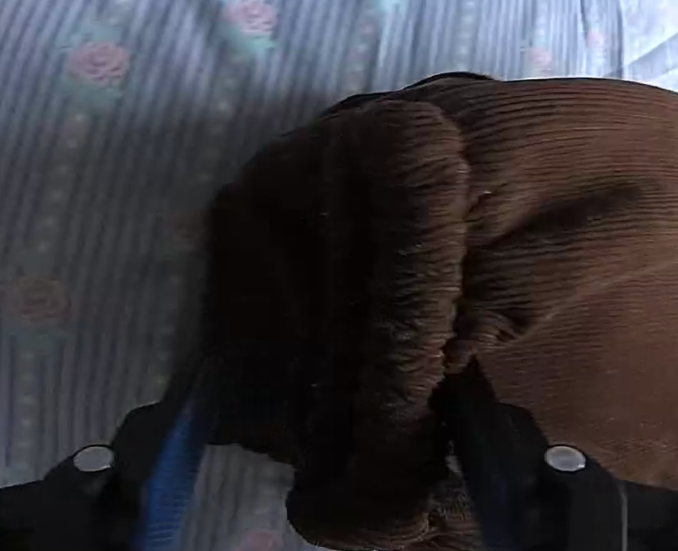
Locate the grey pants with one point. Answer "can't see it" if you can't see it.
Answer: can't see it
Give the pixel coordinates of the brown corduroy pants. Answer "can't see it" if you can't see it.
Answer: x=543, y=267
